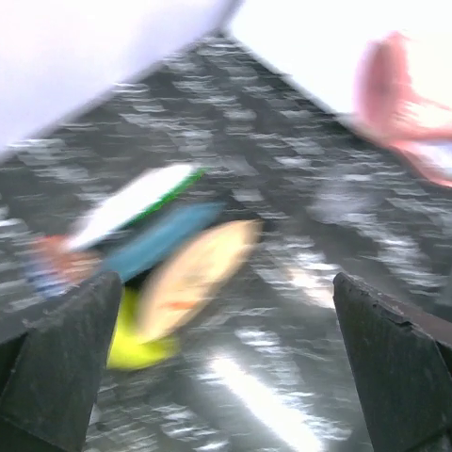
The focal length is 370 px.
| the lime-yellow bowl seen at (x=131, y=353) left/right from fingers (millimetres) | left 117 |
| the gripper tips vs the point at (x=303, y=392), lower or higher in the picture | higher |
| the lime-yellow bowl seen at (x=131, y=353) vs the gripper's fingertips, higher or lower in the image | lower |
